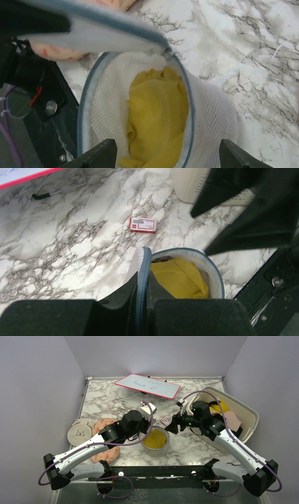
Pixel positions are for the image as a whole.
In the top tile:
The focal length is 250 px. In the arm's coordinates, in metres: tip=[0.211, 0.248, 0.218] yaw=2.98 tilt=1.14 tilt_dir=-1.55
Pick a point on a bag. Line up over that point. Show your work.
Bag: at (208, 128)
Where the gripper would land: (198, 150)
Error right in the picture ≈ 0.004 m
Error up in the picture ≈ 0.021 m
Picture right, in the arm's axes = (cos(yaw), sin(yaw)) = (cos(2.98), sin(2.98)) = (-0.987, 0.161)
Picture up, in the arm's axes = (-sin(yaw), cos(yaw)) = (-0.161, -0.987)
Move = error right × picture right + error up × picture up = 0.004 × (-0.987, 0.161) + 0.021 × (-0.161, -0.987) = (-0.007, -0.020) m
Target = tip + move = (0.211, 0.248) + (-0.007, -0.020) = (0.204, 0.228) m
Distance to move = √((-0.007)² + (-0.020)²) = 0.021 m
Lined up to begin with (within 0.02 m)? 0.021 ≥ 0.02, so no
